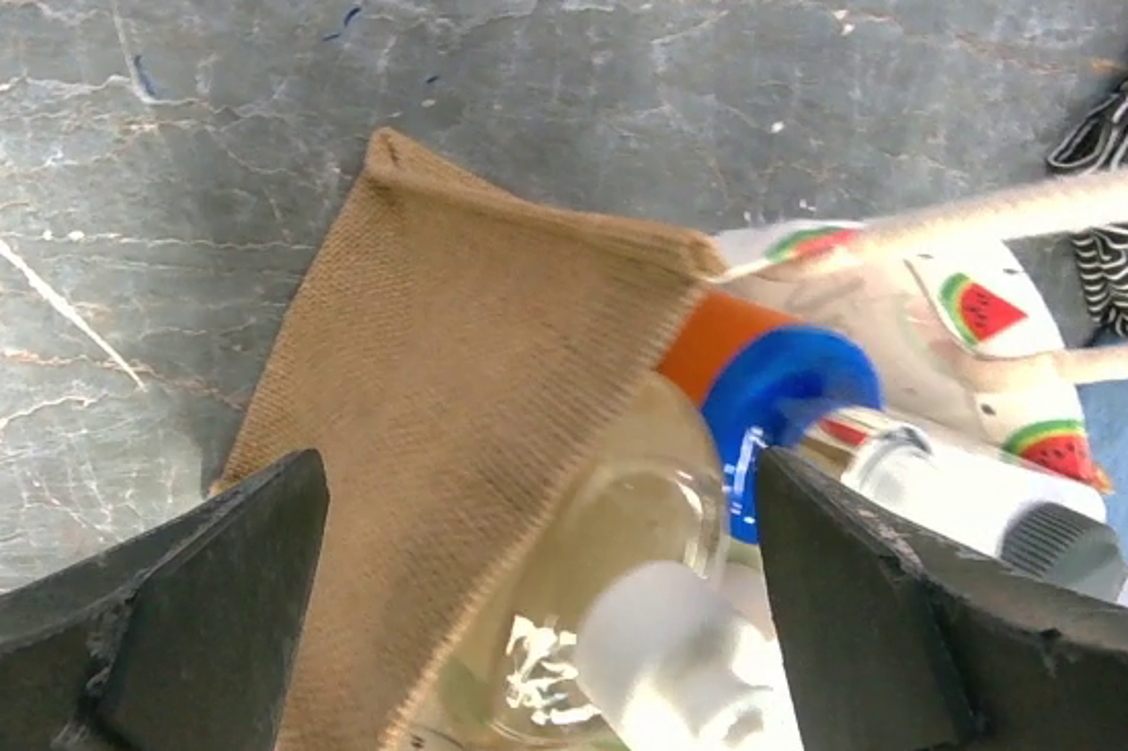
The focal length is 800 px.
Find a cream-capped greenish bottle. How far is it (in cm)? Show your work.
Pixel: (647, 501)
Endpoints: (501, 740), (707, 431)
Size in pixels = √((707 − 501)² + (740 − 431)²) = 371 px
True size ≈ 7.5 cm
Depth = focal length × true size ÷ size in pixels = 800 × 7.5 ÷ 371 = 16.2 cm
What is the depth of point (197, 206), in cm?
24.2
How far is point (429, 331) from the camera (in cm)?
20.3
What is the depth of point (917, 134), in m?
0.37
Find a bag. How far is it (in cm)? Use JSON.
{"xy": [468, 331], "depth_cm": 18.9}
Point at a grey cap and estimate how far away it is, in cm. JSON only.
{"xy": [1065, 548], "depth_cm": 18.6}
